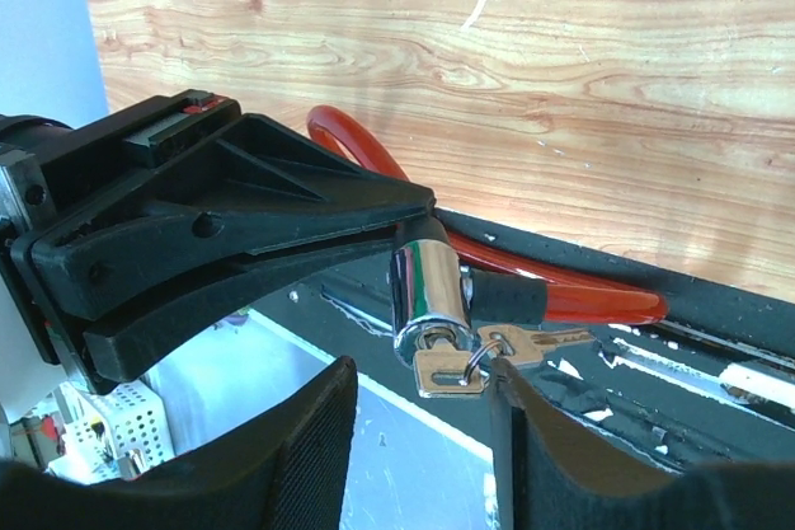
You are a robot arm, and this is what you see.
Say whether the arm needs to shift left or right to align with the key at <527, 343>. right
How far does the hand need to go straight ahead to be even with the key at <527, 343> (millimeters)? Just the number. 14
